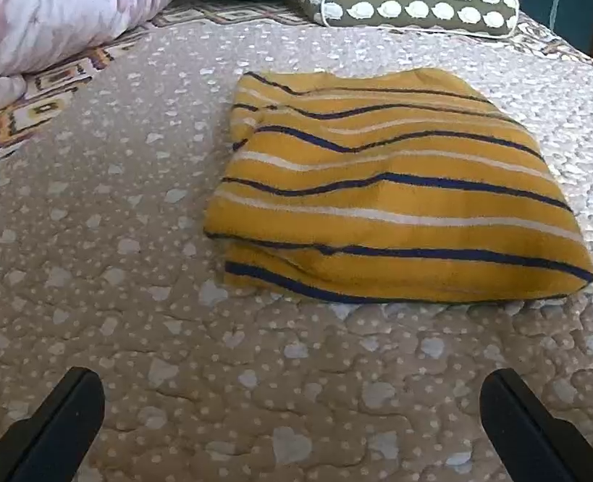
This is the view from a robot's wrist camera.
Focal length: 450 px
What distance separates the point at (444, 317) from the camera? 0.223 metres
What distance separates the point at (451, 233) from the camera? 0.216 metres
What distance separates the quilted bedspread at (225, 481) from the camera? 0.152 metres
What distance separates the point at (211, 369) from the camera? 0.197 metres
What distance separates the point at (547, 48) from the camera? 0.793 metres
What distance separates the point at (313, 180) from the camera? 0.233 metres
